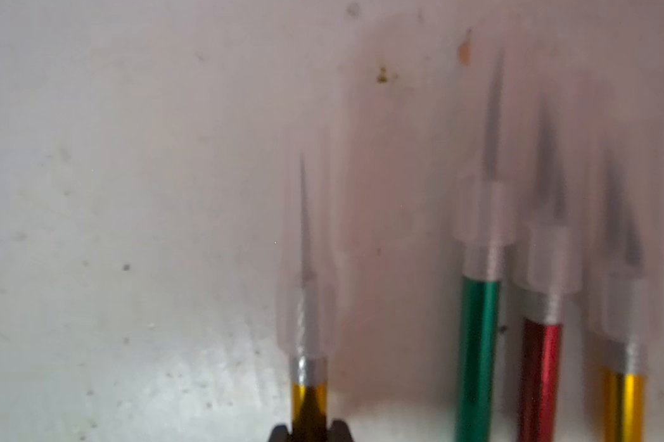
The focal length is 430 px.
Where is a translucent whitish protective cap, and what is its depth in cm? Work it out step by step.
Location: (623, 187)
Endpoints: (624, 342), (626, 121)
Span in the image = sqrt((626 - 624)**2 + (342 - 121)**2) = 221 px
Physical span ~ 4.5 cm
Depth = focal length * physical span / span in the image = 430 * 4.5 / 221 = 8.8 cm
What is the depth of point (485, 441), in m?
0.101
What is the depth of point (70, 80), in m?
0.109
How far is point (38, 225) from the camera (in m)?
0.118
